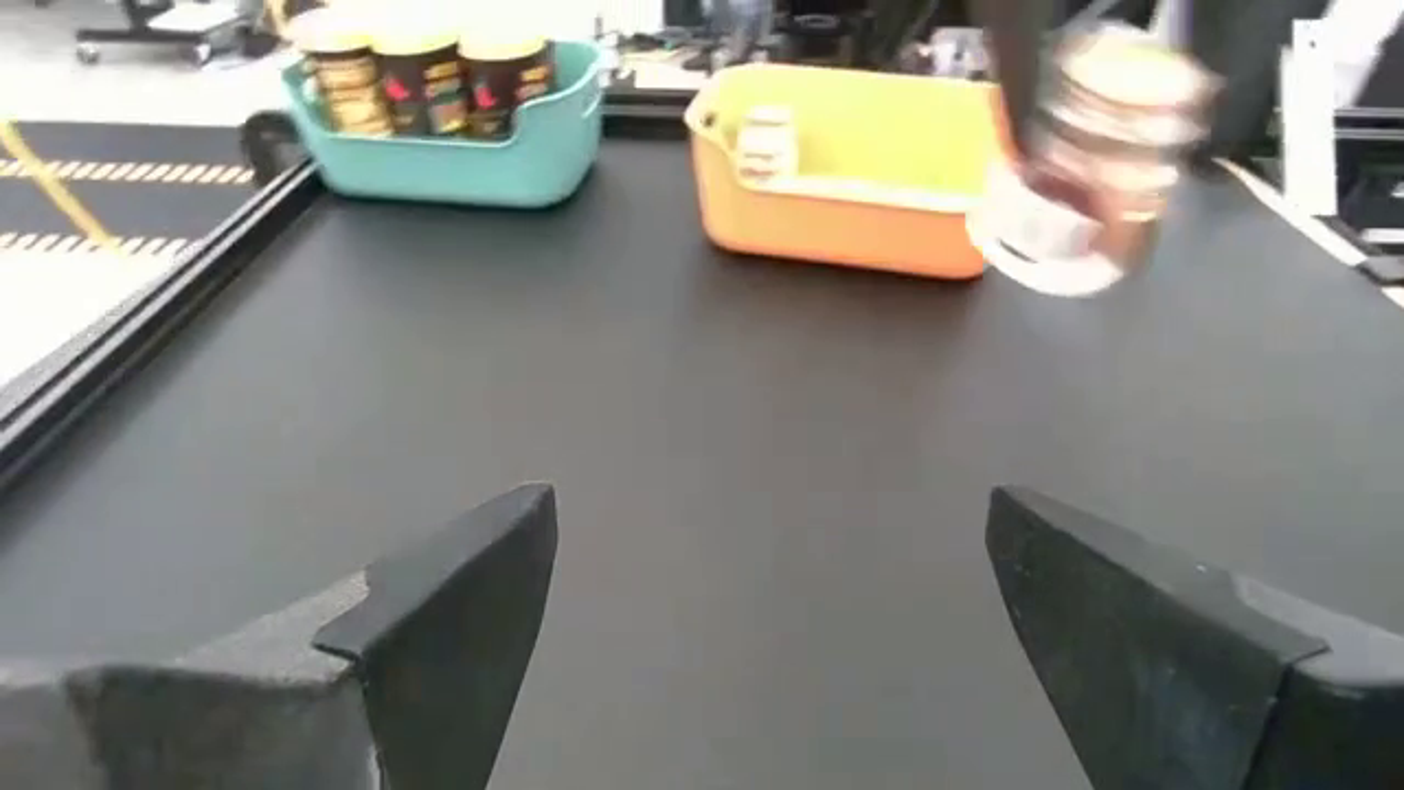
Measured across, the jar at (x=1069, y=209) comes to 39 millimeters.
